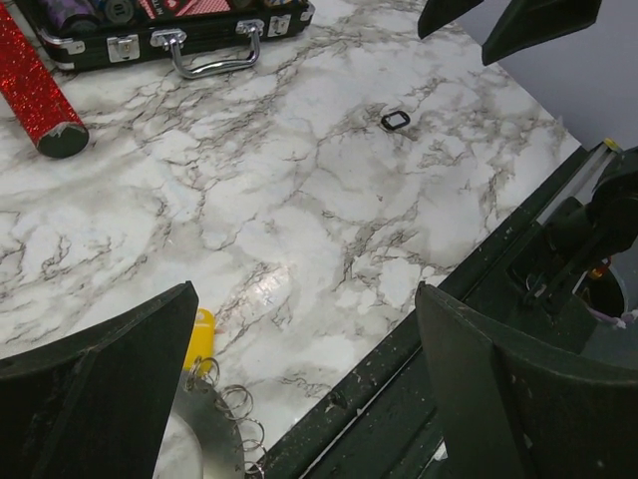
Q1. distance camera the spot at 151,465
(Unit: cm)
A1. 11.2

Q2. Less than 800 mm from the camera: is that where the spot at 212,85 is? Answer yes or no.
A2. Yes.

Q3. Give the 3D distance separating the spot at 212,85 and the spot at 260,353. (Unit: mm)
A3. 285

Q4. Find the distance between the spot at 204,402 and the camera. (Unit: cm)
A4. 26.9

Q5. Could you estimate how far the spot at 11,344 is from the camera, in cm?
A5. 25.0

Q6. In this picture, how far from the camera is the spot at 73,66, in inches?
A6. 13.7

